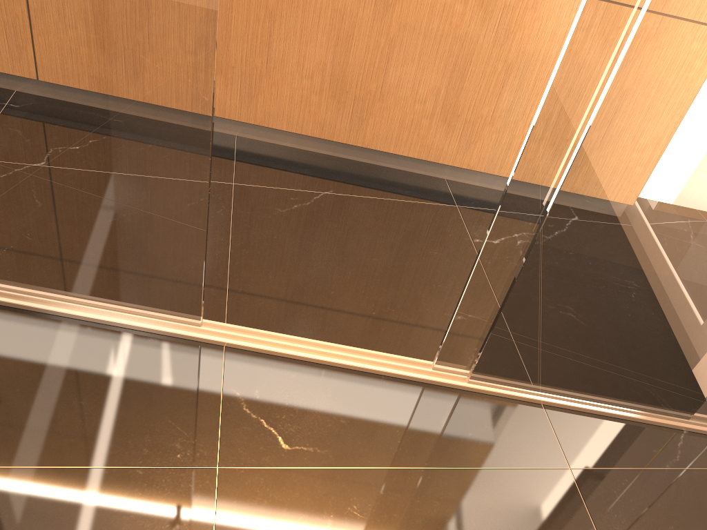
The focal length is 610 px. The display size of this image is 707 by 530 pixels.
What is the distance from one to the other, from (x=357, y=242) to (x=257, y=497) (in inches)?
45.2

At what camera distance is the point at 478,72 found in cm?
257

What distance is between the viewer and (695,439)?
1964mm

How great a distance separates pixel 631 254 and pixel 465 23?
1.31 metres

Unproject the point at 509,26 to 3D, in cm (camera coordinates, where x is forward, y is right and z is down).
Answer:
(245, 62, -95)

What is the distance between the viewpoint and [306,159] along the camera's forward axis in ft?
9.34

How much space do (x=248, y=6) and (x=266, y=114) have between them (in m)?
0.46

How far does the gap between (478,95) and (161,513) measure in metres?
2.03

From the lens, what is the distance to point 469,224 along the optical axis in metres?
2.69

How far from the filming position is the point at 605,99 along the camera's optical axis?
1.33m

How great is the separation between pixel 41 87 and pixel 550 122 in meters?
1.19

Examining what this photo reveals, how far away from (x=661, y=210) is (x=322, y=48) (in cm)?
157

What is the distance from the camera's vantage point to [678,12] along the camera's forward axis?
1215mm

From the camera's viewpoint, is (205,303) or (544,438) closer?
(544,438)

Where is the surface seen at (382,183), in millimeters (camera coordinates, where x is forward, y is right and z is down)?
(2806, 131, -372)

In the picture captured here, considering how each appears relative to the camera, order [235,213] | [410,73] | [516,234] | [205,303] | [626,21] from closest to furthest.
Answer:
[626,21], [516,234], [205,303], [235,213], [410,73]

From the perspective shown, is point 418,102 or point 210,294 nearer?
point 210,294

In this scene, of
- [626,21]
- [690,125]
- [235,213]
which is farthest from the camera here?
[235,213]

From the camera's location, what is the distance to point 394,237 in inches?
98.5

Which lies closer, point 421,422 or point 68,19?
point 68,19

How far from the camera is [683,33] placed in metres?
1.24

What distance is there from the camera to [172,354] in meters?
1.82

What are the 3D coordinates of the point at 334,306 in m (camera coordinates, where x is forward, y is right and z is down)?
(2.12, -0.07, 0.14)
